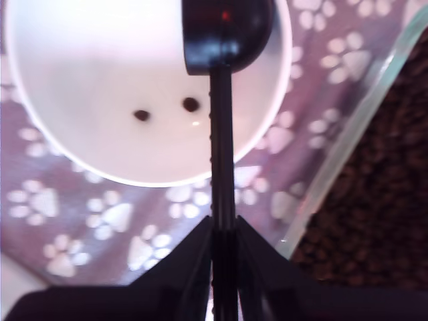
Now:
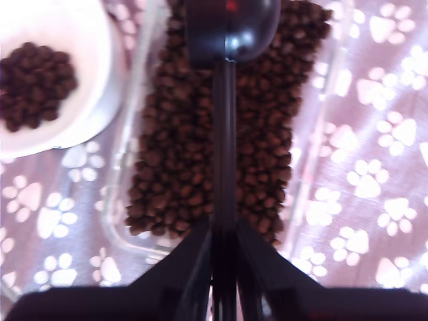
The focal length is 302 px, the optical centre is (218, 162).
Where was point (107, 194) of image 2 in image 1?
hidden
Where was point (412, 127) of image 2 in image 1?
out of view
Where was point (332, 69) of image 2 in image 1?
out of view
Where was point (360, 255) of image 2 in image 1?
out of view
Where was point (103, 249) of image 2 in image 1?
hidden
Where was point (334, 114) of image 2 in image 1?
out of view
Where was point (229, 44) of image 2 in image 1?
moved
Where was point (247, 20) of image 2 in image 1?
moved
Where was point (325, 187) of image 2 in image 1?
out of view
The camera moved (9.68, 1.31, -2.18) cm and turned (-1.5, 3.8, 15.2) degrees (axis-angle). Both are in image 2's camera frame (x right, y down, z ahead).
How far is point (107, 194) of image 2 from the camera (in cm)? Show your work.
Match in image 1: hidden, so can't triangulate
Depth by eye ≈ 23.7 cm
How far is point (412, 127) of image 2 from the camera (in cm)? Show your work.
Match in image 1: out of view, so can't triangulate
Depth by eye ≈ 24.6 cm
